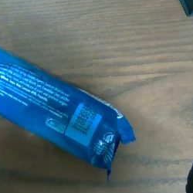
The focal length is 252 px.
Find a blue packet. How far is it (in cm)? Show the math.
Pixel: (14, 96)
Endpoints: (3, 116), (32, 64)
Span in pixels = √((32 - 3)² + (116 - 64)²) = 60 px
Real span ≈ 4.3 cm
Distance = focal length × real span / span in pixels = 252 × 4.3 / 60 = 18.1 cm
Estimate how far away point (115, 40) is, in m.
0.236
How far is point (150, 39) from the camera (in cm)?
23.6
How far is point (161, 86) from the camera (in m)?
0.217
